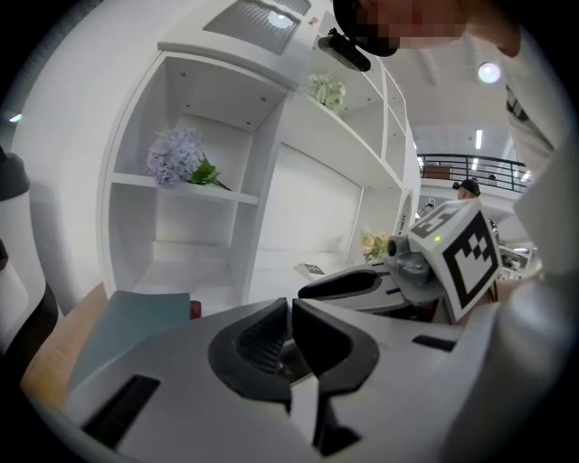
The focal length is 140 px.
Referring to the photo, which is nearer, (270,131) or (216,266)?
(270,131)

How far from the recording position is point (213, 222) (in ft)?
1.387

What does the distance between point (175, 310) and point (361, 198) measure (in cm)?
94.9

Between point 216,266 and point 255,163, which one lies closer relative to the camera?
point 255,163

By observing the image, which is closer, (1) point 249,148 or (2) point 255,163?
(2) point 255,163

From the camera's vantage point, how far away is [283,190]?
1.728ft

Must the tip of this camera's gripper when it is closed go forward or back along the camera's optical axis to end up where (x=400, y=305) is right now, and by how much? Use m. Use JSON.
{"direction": "back", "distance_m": 0.036}

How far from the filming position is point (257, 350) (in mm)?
64

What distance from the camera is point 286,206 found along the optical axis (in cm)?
55.0

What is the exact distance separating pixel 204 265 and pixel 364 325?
48.3 cm

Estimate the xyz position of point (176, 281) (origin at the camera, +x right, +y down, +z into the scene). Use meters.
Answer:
(-0.298, 0.134, 0.290)

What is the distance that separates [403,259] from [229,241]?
1.571ft

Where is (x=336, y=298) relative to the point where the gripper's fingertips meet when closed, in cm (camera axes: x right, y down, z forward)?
(3.4, 0.8, 0.3)

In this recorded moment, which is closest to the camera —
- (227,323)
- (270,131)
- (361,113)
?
(227,323)

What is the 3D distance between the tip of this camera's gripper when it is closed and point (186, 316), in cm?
19.2

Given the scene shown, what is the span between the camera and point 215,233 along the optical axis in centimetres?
43.3

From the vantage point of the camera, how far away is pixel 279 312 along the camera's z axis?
0.289 ft

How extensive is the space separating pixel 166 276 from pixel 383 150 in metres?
0.831

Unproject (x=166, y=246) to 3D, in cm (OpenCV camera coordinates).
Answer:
(-38.6, 4.8, 34.5)

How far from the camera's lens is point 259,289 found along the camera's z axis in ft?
1.282

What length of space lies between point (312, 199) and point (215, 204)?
403 mm

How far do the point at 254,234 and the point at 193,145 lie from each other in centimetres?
17.4

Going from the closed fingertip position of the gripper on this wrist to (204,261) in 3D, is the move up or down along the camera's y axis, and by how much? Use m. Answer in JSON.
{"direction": "down", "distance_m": 0.052}

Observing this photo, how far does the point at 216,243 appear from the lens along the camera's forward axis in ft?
1.450

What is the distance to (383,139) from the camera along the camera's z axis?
41.0 cm

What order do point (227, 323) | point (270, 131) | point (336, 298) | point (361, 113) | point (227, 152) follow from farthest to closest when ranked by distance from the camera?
point (361, 113) > point (227, 152) > point (270, 131) > point (336, 298) > point (227, 323)

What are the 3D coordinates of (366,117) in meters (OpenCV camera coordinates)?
(0.347, -0.514, 0.458)
